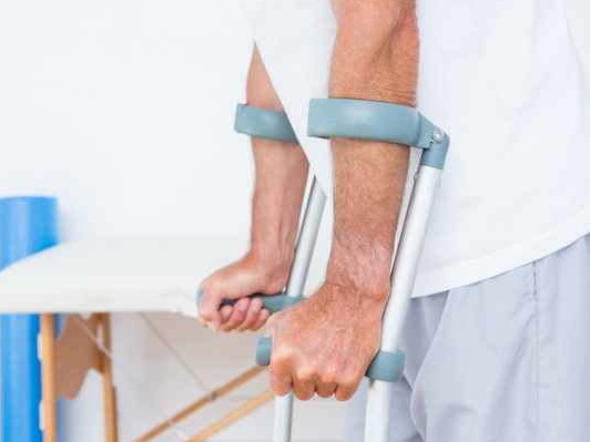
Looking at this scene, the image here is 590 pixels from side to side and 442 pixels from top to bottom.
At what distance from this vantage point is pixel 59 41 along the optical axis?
8.24 ft

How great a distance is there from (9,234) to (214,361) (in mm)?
686

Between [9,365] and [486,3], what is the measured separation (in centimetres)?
170

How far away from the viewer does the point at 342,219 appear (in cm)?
82

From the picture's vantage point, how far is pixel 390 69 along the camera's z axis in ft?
2.64

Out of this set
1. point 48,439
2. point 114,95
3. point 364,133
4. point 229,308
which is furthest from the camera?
point 114,95

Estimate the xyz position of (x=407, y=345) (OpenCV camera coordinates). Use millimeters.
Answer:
(124, 136, 1003)

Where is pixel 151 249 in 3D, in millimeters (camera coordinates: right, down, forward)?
(-338, 68, 2162)

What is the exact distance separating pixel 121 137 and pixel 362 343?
182 cm

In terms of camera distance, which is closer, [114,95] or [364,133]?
[364,133]

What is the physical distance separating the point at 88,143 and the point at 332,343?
1860mm

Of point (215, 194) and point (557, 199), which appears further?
point (215, 194)

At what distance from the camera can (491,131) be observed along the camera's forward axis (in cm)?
86

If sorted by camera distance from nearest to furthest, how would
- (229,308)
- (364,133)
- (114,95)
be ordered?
(364,133)
(229,308)
(114,95)

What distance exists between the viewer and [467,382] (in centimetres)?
89

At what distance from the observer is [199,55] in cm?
246

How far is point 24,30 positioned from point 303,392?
1999 mm

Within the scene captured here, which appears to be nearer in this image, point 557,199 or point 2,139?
point 557,199

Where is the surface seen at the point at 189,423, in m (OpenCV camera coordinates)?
(-0.30, 0.58, 2.60)

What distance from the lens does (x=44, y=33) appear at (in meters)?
2.51

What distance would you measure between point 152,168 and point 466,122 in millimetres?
1740

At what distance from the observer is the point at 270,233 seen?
3.80 ft

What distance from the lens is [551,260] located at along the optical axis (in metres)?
0.87
